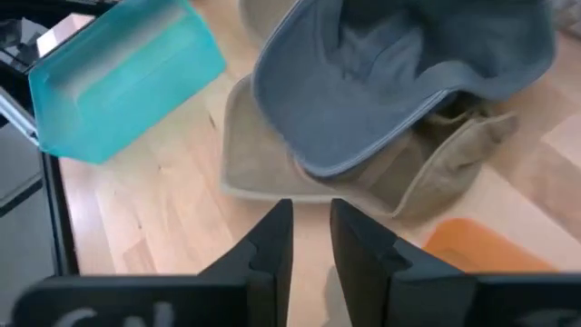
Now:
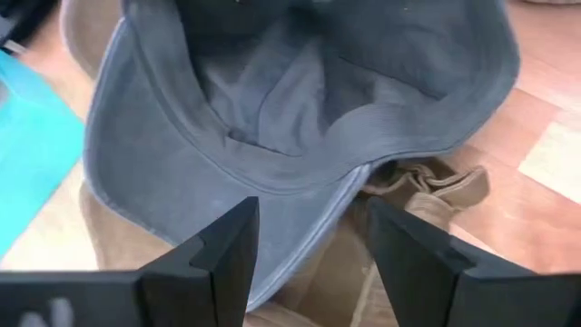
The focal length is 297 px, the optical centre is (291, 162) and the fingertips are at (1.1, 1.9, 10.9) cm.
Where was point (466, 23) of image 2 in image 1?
[526, 35]
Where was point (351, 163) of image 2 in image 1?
[436, 89]
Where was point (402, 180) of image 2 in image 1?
[461, 116]
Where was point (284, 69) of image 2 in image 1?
[398, 38]
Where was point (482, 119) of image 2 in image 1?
[520, 87]
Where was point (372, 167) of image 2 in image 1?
[449, 92]
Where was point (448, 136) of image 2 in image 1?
[498, 91]
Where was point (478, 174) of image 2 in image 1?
[514, 117]
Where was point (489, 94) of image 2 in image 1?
[530, 74]
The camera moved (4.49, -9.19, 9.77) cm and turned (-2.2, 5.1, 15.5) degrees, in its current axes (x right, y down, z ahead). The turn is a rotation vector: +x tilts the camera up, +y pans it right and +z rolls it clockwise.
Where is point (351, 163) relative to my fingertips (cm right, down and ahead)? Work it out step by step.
Same point in image 1: (436, 89)
Lens distortion: small
Corrected for the turn = (436, 89) rotated by (2.2, -5.1, -15.5) degrees = (381, 48)
Parallax in y = 48 - 163 = -115 px
Pixels from centre = 48 - 162 = -114 px
Depth = (focal length * move down - pixels from centre * move ahead) / parallax = (297 * (-9.19) - (-114) * 9.77) / (-115) = (-2729.43 - (-1113.78)) / (-115) = -1615.65 / (-115) = 14.0 cm
Right of the camera = (x - centre x) * depth / focal length = (351 - 291) * 14.0 / 297 = 2.8 cm
Down from the camera = (y - centre y) * depth / focal length = (163 - 162) * 14.0 / 297 = 0.0 cm
Offset = (right, down, depth) - fingertips = (2.8, 0.0, 14.0) - (1.1, 1.9, 10.9) = (1.7, -1.9, 3.1) cm
Would closing now pinch that exact spot? no
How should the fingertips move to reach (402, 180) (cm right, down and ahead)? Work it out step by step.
Same point in image 1: (461, 116)
Lens distortion: small
Corrected for the turn = (461, 116) rotated by (2.2, -5.1, -15.5) degrees = (410, 68)
Parallax in y = 68 - 180 = -112 px
Pixels from centre = 68 - 162 = -94 px
Depth = (focal length * move down - pixels from centre * move ahead) / parallax = (297 * (-9.19) - (-94) * 9.77) / (-112) = (-2729.43 - (-918.38)) / (-112) = -1811.05 / (-112) = 16.2 cm
Right of the camera = (x - centre x) * depth / focal length = (402 - 291) * 16.2 / 297 = 6.1 cm
Down from the camera = (y - centre y) * depth / focal length = (180 - 162) * 16.2 / 297 = 1.0 cm
Offset = (right, down, depth) - fingertips = (6.1, 1.0, 16.2) - (1.1, 1.9, 10.9) = (5.0, -0.9, 5.3) cm
Would closing now pinch that exact spot? no
